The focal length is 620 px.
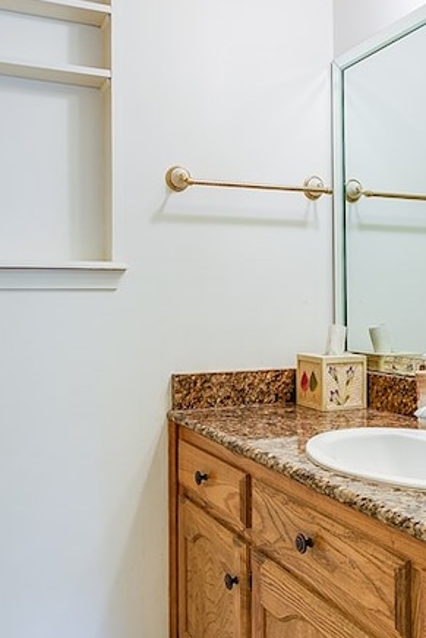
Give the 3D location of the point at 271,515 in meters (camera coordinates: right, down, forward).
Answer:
(0.12, 0.41, 1.31)

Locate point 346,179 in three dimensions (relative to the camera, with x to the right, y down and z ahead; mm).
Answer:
(430, -458, 2029)

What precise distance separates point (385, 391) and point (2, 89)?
1378 mm

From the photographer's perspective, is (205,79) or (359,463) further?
(205,79)

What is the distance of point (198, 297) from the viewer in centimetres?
185

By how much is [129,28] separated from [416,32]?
81 cm

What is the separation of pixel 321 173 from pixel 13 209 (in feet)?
3.21

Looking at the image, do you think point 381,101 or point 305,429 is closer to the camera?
point 305,429

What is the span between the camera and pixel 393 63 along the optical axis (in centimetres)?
184

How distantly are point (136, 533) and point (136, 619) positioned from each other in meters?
0.25

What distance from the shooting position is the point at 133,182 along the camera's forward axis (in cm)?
174

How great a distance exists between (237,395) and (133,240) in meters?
0.56

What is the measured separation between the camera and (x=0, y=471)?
1.65 metres

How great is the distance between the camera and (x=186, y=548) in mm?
1761

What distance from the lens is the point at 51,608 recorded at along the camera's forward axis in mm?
1716

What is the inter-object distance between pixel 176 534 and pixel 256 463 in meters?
0.59

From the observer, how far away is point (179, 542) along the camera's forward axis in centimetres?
181

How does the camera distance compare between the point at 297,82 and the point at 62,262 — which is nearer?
the point at 62,262

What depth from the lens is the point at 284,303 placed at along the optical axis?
198cm

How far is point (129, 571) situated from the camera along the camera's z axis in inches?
71.2

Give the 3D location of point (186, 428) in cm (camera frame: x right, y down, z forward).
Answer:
(-8, 30, 173)
